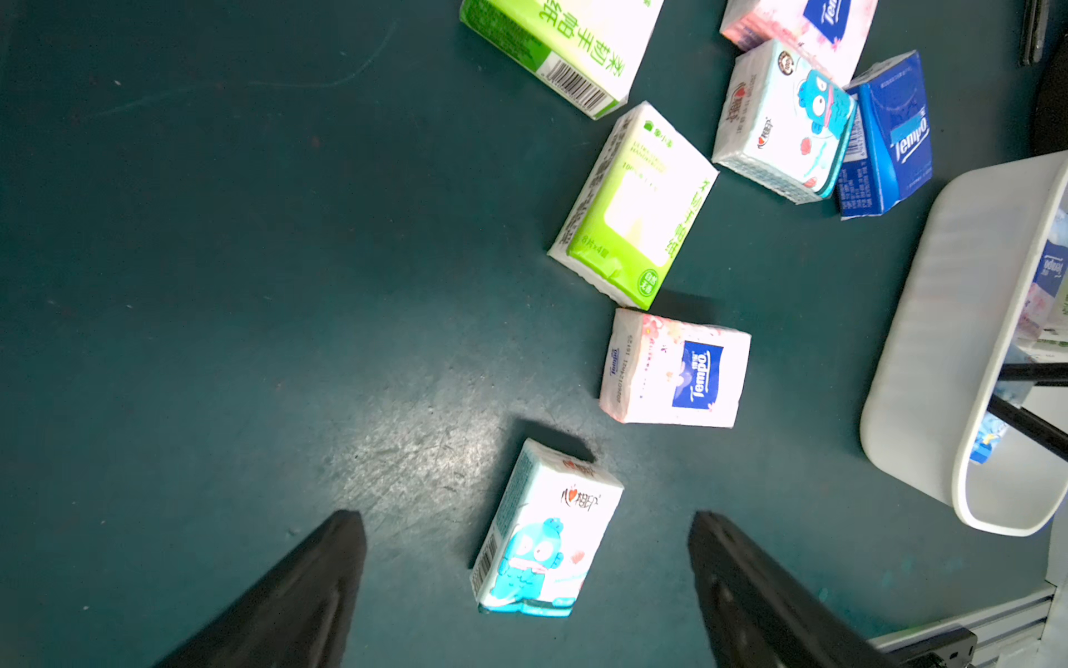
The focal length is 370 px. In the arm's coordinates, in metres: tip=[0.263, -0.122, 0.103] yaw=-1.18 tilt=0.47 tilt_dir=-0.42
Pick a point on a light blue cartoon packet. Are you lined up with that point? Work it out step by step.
Light blue cartoon packet: at (544, 531)
Where the gripper would land: (463, 409)
Gap right in the image ~ 0.032 m
Gap up in the image ~ -0.052 m
Image right, in the arm's axes = (cos(yaw), sin(yaw)) = (cos(-1.18), sin(-1.18)) = (0.381, -0.925)
Image up, in the arm's axes = (-sin(yaw), cos(yaw)) = (0.925, 0.381)
Move = gap right * image right + gap up * image up = 0.032 * (0.381, -0.925) + (-0.052) * (0.925, 0.381) = (-0.036, -0.049) m
New position = tip + move = (0.263, -0.122) + (-0.036, -0.049) = (0.227, -0.171) m
Distance to move = sqrt((-0.036)**2 + (-0.049)**2) = 0.061 m
Lined up (within 0.02 m)? 0.061 >= 0.02, so no
